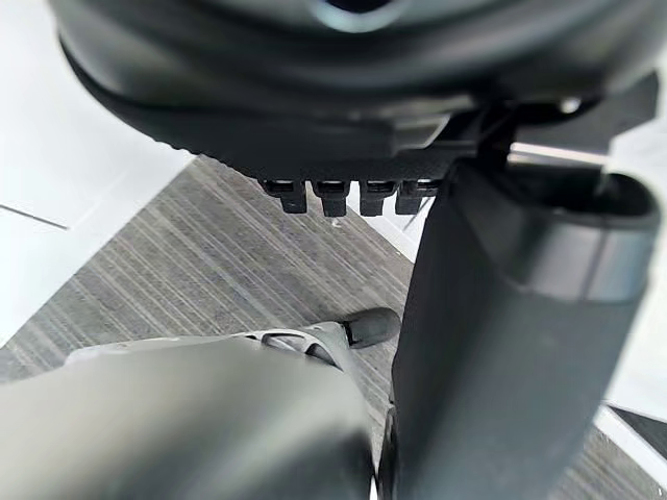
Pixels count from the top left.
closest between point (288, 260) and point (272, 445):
Point (272, 445)
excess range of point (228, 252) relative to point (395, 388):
55cm
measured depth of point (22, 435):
6cm
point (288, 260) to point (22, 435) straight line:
57cm
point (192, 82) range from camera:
5cm
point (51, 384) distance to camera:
8cm
